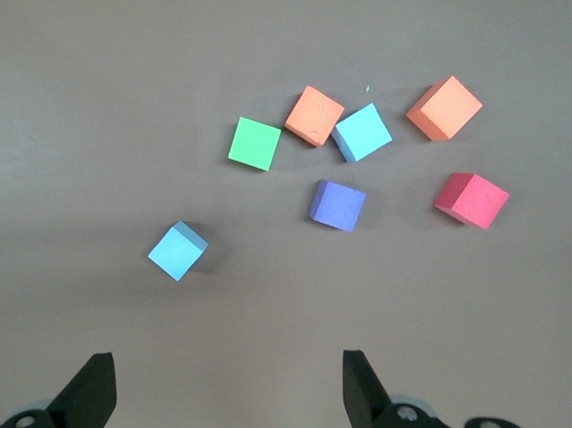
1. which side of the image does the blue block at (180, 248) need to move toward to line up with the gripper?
Right.
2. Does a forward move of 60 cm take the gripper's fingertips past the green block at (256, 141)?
Yep.
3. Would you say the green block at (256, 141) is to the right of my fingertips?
Yep.
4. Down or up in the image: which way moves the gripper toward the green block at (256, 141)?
Up.
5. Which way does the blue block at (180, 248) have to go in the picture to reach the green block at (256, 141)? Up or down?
Up.
